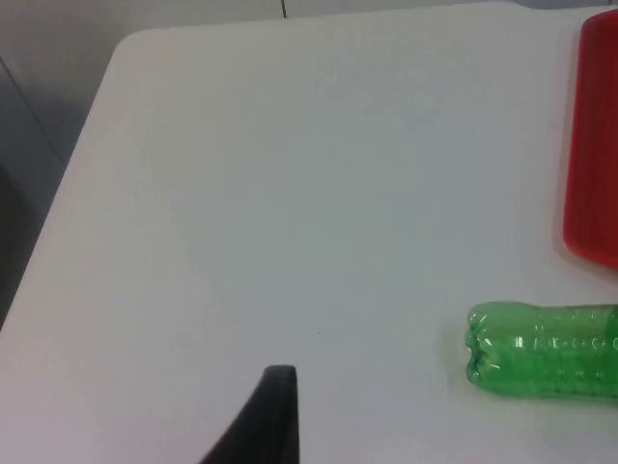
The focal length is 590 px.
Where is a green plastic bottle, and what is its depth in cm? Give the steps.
Pixel: (531, 350)
Endpoints: (541, 396), (542, 308)
Apparent size = √((542 - 541)² + (396 - 308)²) = 88 px
Physical size ≈ 5.7 cm
Distance from the camera = focal length · physical size / apparent size = 590 · 5.7 / 88 = 38.2 cm
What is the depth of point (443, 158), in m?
0.56
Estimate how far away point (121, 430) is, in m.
0.42
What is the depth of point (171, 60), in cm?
70.5
